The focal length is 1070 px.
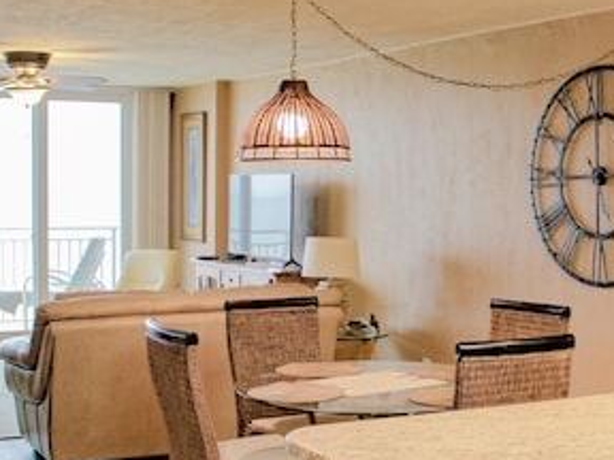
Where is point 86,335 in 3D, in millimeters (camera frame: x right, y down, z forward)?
(-1099, 527, 5381)

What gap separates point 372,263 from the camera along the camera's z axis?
24.9 ft

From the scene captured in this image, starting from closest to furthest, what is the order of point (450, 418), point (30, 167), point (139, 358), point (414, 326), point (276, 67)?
1. point (450, 418)
2. point (139, 358)
3. point (414, 326)
4. point (276, 67)
5. point (30, 167)

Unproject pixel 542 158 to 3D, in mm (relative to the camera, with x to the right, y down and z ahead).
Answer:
(1299, -394, 5835)

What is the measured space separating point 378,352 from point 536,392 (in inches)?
149

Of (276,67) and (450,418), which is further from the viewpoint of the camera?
(276,67)

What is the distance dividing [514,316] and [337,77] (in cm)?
372

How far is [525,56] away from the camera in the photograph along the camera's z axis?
6011 mm

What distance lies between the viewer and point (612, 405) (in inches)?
107

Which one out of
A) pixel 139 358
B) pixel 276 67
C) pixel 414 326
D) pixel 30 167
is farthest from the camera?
pixel 30 167

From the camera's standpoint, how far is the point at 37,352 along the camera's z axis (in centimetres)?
547

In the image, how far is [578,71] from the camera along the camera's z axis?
18.3 feet

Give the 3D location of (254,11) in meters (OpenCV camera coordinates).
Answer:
(-0.28, -1.18, 5.78)

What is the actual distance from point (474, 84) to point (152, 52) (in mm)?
2469

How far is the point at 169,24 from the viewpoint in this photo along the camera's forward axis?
249 inches

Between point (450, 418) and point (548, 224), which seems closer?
point (450, 418)

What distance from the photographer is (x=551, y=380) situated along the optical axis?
3.68 metres

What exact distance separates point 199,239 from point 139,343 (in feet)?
15.8

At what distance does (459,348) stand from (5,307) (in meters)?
7.60

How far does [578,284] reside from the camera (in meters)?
5.58

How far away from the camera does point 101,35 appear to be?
6766 millimetres

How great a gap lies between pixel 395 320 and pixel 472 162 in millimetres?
1376
